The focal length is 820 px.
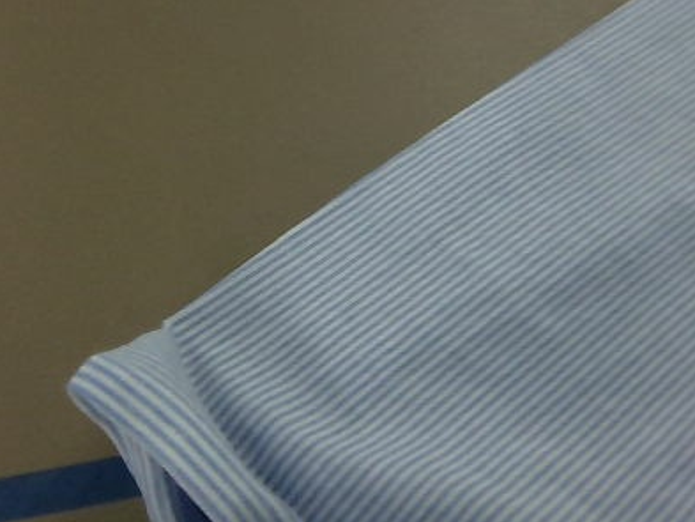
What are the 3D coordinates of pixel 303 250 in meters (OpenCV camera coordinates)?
(-0.012, -0.003, 0.220)

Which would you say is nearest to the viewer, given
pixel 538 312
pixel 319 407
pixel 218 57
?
pixel 319 407

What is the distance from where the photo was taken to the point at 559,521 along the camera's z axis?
196 mm

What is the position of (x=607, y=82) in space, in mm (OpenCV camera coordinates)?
(82, -57, 262)

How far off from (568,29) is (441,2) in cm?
4.3

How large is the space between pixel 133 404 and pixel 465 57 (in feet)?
0.497

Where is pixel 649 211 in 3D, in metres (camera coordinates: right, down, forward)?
(0.087, -0.015, 0.243)

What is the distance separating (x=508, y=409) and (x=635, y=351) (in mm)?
40

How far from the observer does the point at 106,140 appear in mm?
228

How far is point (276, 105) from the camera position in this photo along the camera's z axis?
242mm

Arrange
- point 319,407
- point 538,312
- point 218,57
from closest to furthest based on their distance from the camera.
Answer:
point 319,407 < point 538,312 < point 218,57

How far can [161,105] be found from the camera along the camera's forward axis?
0.775 ft

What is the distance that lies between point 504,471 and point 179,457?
3.03 inches

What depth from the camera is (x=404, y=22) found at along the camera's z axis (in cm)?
26.3

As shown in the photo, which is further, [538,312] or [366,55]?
[366,55]

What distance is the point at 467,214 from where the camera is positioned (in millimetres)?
233

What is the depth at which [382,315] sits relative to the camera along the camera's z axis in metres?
0.213

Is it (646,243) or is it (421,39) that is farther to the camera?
(421,39)

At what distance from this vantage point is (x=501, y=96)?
0.834ft

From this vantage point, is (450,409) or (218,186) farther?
(218,186)

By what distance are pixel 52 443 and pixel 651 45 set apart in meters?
0.219

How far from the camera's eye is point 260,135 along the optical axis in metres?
0.236

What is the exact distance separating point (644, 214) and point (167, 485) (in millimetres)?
153
